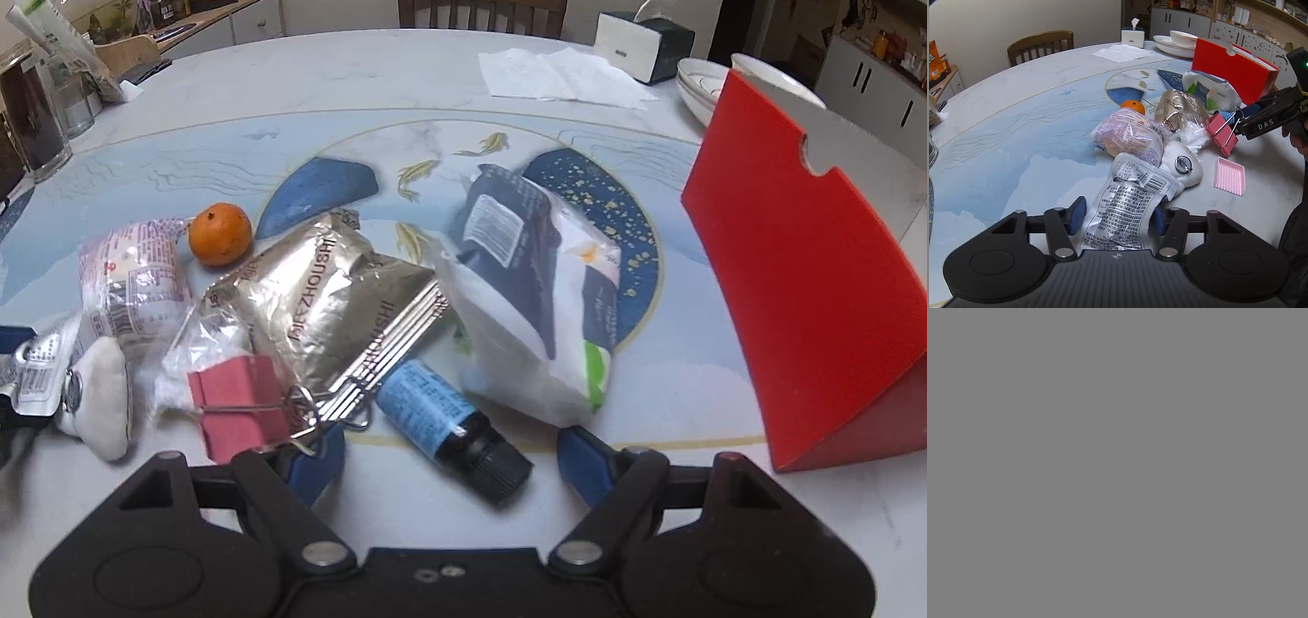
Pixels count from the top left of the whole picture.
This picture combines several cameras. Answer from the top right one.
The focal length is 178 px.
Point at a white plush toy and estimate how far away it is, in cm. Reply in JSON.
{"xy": [1185, 168], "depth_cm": 17.0}
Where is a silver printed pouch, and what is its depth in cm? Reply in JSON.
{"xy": [1126, 208], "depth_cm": 13.3}
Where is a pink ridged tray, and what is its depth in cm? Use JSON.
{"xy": [1230, 176], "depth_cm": 19.1}
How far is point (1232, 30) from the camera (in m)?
1.304
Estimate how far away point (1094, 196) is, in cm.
17.9
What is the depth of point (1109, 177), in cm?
15.2
